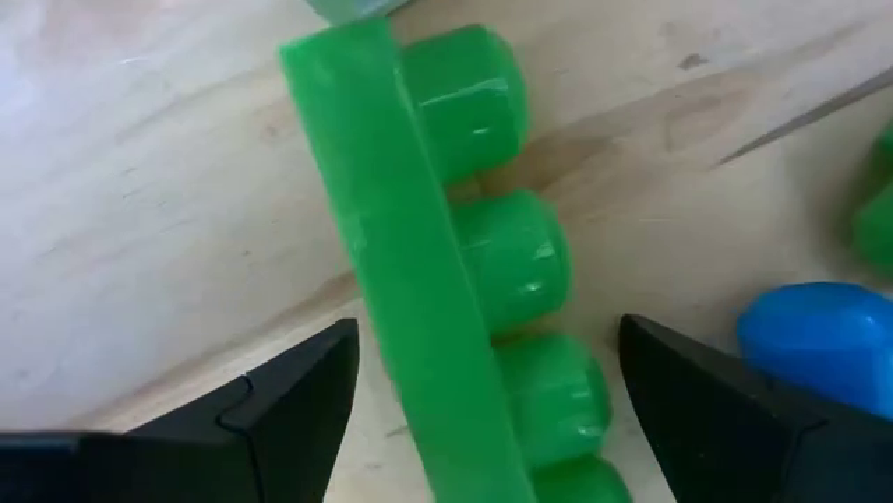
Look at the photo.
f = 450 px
fingertip closer (the green building brick near x=447, y=264 or the blue brick near x=816, y=337):
The green building brick.
